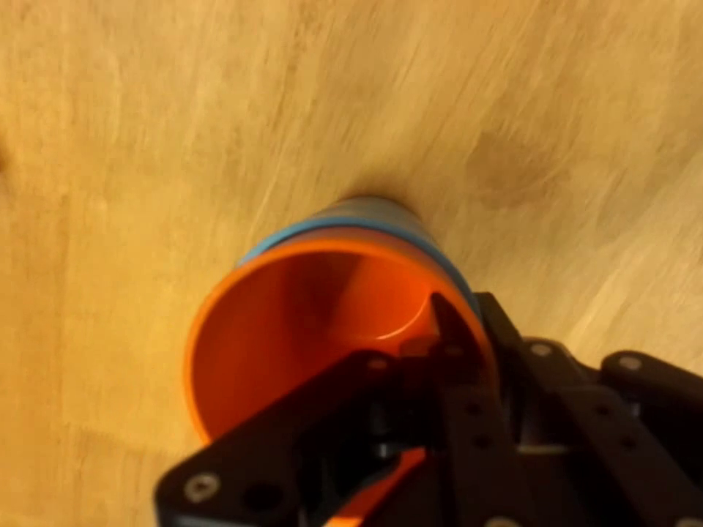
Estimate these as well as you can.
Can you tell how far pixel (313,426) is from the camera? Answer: About 9.9 cm from the camera.
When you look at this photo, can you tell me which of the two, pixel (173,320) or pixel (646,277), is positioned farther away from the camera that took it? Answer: Pixel (173,320), by depth.
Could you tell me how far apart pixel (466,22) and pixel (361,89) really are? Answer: 4.3 cm or so.
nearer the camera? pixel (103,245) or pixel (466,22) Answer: The nearer one is pixel (466,22).
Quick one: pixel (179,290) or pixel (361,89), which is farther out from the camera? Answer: The more distant is pixel (179,290).
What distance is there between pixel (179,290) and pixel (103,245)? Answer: ~3.9 cm
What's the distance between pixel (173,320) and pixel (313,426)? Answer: Around 18.4 cm.
